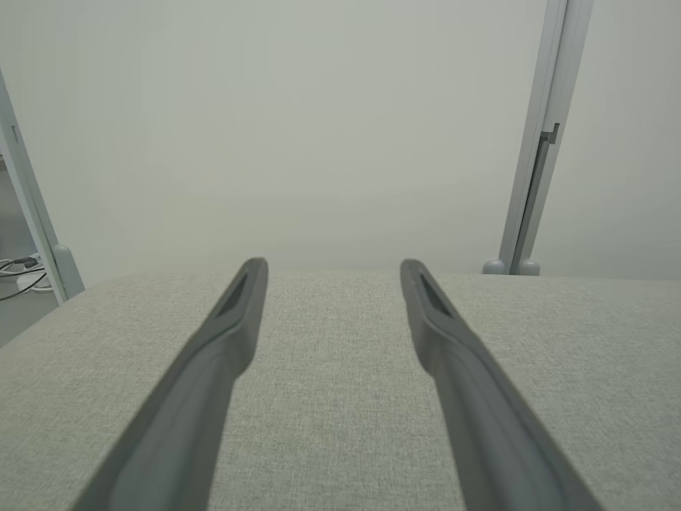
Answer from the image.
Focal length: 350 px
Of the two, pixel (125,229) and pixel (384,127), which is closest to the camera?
pixel (384,127)

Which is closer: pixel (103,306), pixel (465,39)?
pixel (103,306)

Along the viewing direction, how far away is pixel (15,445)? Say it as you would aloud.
twenty-three centimetres

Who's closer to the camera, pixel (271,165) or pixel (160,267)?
pixel (271,165)

